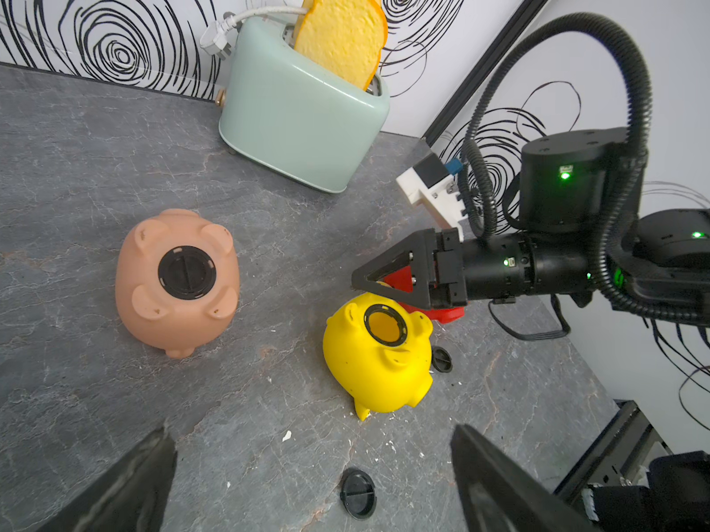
1. Suppose someone nudged the yellow piggy bank at 378,355 closer to the gripper. In the camera's view, would it shift right or left?
Left
2. Does the pale pink piggy bank at 176,280 lie within pixel columns 0 to width / 2?
Yes
3. With image x growing to the right, if the target is the pale pink piggy bank at 176,280 and the gripper is at the yellow piggy bank at 378,355, is the error (target x minus gripper x) negative or positive?
Negative
